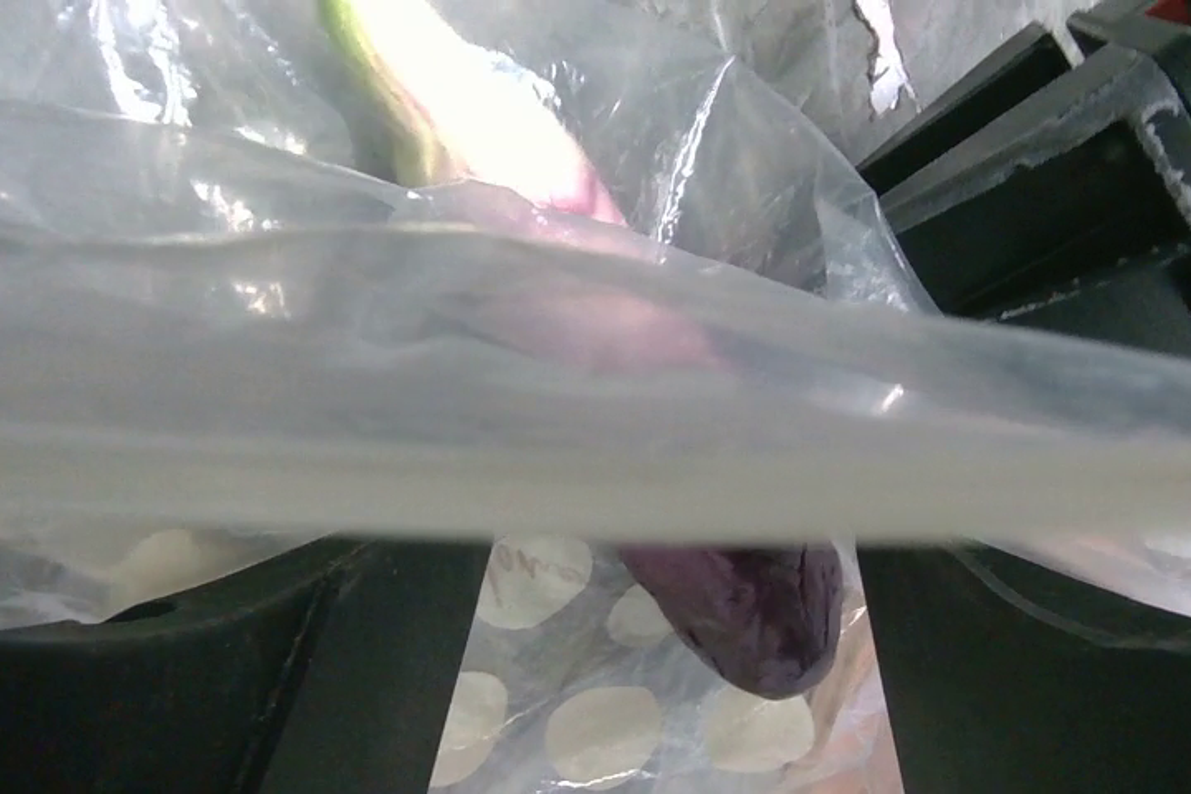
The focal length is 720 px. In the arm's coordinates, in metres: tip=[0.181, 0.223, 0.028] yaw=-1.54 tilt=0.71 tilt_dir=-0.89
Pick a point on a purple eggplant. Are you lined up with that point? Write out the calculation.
Purple eggplant: pixel (746, 599)
Where the gripper would land if it went straight down: (666, 483)
Error right in the picture: about -0.001 m
Error up in the picture: about -0.008 m
Picture right, in the arm's axes = (cos(yaw), sin(yaw)) = (cos(-1.54), sin(-1.54)) = (0.031, -1.000)
Picture up, in the arm's axes = (-sin(yaw), cos(yaw)) = (1.000, 0.031)
Move = error right * picture right + error up * picture up = -0.001 * (0.031, -1.000) + (-0.008) * (1.000, 0.031) = (-0.008, 0.001) m
Target = tip + move = (0.181, 0.223) + (-0.008, 0.001) = (0.173, 0.224) m
Distance to move = sqrt((-0.008)^2 + 0.001^2) = 0.008 m
Lined up (within 0.02 m)? 0.008 < 0.02, so yes
